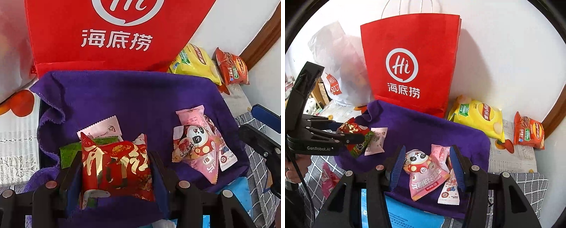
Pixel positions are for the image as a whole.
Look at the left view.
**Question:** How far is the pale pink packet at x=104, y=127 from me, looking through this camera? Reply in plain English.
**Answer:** 0.19 m from the camera.

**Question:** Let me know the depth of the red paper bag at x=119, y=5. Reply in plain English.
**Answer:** Close to 0.14 m.

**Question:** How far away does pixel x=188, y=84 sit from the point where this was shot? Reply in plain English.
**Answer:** It's 0.29 m away.

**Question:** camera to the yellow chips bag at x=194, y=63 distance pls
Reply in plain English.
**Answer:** Depth: 0.31 m.

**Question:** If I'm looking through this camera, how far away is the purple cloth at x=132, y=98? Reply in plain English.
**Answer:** Roughly 0.24 m from the viewpoint.

